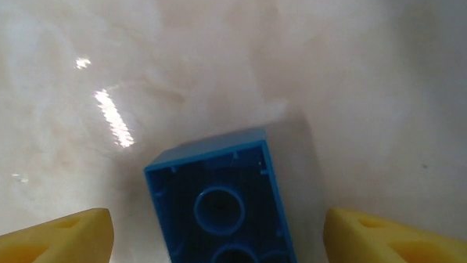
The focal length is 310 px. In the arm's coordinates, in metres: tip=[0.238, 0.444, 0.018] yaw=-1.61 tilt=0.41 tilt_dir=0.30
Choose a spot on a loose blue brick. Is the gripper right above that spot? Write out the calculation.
Loose blue brick: at (224, 222)
Going straight down, the gripper lands at: (218, 223)
Offset right in the picture ≈ 0.003 m
Offset up in the picture ≈ 0.005 m
Picture right, in the arm's axes = (cos(yaw), sin(yaw)) = (cos(-1.61), sin(-1.61)) = (-0.039, -0.999)
Picture up, in the arm's axes = (-sin(yaw), cos(yaw)) = (0.999, -0.039)
Move = offset right × picture right + offset up × picture up = 0.003 × (-0.039, -0.999) + 0.005 × (0.999, -0.039) = (0.005, -0.003) m
New position = tip + move = (0.238, 0.444) + (0.005, -0.003) = (0.243, 0.441) m
Distance to move = √(0.005² + (-0.003)²) = 0.006 m
Lined up (within 0.02 m)? 0.006 < 0.02, so yes
